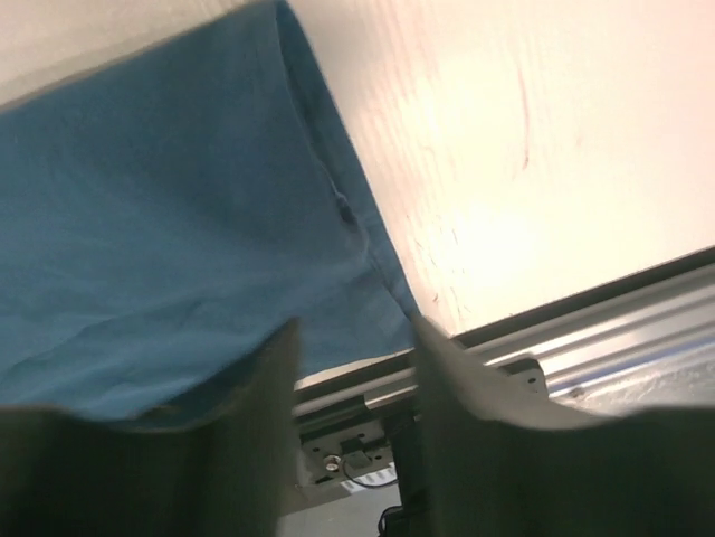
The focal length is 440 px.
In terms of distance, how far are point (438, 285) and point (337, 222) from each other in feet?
0.267

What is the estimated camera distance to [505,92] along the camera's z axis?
20.1 cm

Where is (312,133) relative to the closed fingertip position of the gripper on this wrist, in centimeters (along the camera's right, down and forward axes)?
(-2.0, -8.2, 5.0)

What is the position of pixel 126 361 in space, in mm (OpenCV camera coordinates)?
(-146, 55, 272)

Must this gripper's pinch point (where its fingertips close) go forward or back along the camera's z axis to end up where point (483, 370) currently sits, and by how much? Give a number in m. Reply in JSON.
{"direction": "back", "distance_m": 0.055}

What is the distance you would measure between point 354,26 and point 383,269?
4.94 inches

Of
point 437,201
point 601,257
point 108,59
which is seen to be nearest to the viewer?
point 108,59

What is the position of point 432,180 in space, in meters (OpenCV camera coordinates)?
(0.038, -0.048, 0.225)

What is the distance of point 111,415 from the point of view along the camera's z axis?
30.4cm

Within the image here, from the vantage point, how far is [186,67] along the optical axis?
178 mm

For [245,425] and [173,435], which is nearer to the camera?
[173,435]

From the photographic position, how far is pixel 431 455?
4.55 inches

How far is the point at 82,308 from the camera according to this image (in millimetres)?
245

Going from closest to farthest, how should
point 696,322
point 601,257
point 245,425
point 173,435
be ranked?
point 173,435 < point 245,425 < point 601,257 < point 696,322

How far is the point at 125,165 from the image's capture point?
0.200m

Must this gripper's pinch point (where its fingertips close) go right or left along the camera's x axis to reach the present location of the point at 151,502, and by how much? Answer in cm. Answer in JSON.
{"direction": "left", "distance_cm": 2.4}

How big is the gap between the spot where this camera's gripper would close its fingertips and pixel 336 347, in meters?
0.138

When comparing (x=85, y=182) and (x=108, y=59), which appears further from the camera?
(x=85, y=182)

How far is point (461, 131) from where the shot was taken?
21.0 cm

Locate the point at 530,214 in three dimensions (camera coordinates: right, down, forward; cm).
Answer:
(9.7, -3.4, 24.5)

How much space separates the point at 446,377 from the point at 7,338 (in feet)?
0.919

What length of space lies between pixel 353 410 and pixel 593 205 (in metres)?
0.224

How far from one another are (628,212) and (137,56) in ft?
0.864

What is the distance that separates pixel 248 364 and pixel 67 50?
160 mm

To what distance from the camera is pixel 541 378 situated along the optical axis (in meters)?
0.330

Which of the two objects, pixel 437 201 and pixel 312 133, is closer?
pixel 312 133

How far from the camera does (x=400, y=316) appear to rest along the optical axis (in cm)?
27.2
